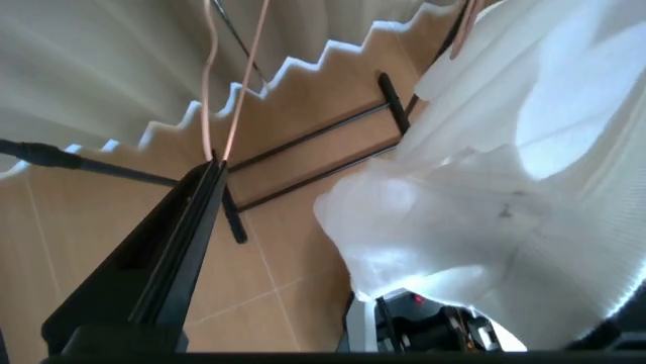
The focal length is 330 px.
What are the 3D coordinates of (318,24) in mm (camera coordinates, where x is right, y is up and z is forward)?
(-4, 547, 1151)

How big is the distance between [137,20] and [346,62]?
800 millimetres

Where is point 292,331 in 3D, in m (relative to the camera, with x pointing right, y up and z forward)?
(-0.102, -0.556, 1.222)

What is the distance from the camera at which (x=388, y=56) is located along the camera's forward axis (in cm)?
134.7

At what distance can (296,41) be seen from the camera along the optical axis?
3.877 ft

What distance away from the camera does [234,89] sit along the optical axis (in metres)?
1.334

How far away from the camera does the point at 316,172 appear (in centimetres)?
130.0

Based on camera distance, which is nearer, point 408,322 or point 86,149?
point 408,322

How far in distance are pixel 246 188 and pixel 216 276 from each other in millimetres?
358

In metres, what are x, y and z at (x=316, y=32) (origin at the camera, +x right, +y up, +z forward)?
(-0.012, 0.532, 1.180)

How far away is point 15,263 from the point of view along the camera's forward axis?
133.3 cm

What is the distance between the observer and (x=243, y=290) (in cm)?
125.3

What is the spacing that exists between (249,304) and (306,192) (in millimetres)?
476

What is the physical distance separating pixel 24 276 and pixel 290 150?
3.888 ft

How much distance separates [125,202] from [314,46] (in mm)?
981

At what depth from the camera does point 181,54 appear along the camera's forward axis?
0.966 m

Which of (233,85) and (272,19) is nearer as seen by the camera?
(272,19)

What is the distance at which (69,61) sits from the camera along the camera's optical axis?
2.689 feet

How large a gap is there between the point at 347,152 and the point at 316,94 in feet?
0.893

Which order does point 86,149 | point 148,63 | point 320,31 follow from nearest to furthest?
point 148,63 < point 320,31 < point 86,149

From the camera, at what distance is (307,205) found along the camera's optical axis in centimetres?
128.3

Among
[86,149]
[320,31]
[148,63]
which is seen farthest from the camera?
[86,149]
